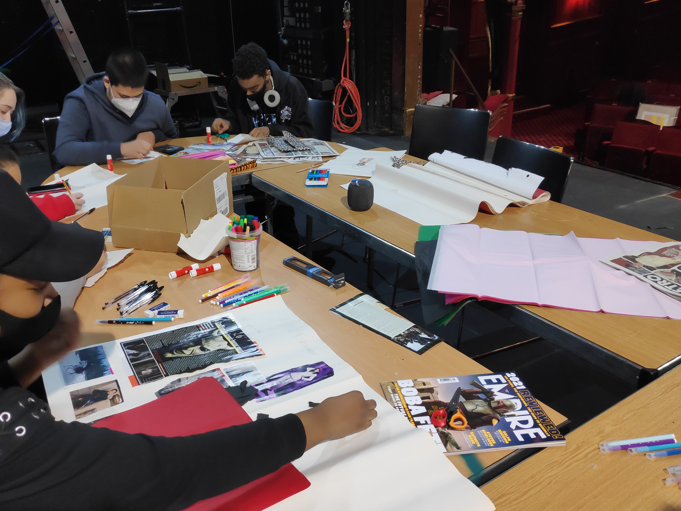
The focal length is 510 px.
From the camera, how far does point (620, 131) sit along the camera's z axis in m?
5.07

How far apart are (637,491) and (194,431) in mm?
715

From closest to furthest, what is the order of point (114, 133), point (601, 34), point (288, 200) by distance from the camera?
point (288, 200)
point (114, 133)
point (601, 34)

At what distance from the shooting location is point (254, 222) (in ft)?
4.84

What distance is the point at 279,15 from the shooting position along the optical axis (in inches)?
229

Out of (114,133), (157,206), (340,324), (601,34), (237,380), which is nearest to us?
(237,380)

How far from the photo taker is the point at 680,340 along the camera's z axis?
3.85 ft

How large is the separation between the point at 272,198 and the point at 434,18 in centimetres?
441

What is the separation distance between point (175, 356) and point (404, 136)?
4776mm

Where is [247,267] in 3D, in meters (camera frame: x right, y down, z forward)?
(-0.27, 0.04, 1.48)

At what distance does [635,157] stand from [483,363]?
353 cm

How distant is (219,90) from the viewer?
5182mm

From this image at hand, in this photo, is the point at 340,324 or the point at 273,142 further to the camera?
the point at 273,142

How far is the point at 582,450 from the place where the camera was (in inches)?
35.7

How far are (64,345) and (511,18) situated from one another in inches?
259

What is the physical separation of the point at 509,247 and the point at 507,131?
221 inches

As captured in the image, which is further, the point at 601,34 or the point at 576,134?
the point at 601,34

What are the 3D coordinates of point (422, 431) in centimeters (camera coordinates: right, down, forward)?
(14, 31, 92)

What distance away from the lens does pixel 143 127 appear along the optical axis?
273 cm

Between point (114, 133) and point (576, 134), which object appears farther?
point (576, 134)

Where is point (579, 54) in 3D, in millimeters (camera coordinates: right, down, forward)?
(3903, -3293, 8624)

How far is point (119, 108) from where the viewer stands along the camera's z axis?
2610 mm

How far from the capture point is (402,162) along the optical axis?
2.24 m
